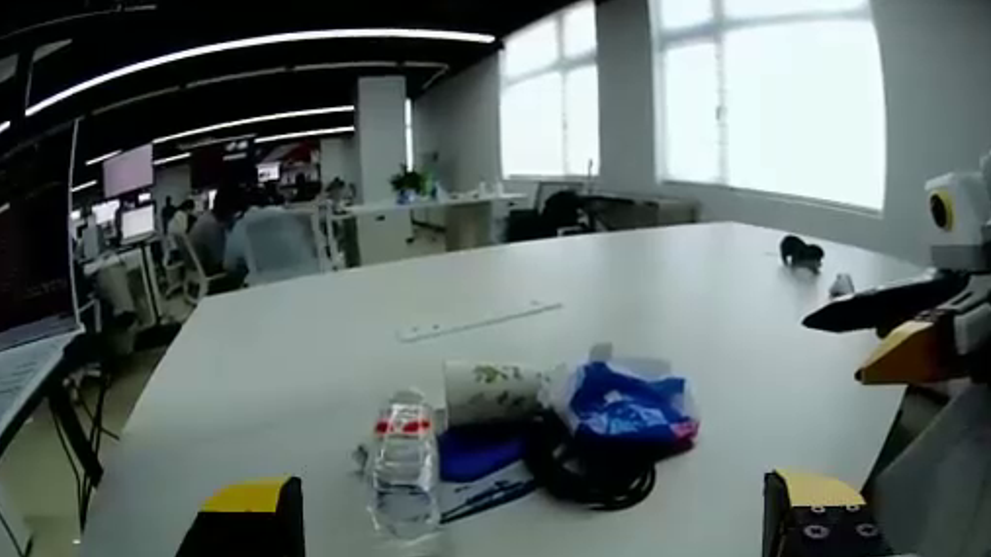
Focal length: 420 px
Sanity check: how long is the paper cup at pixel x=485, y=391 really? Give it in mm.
82

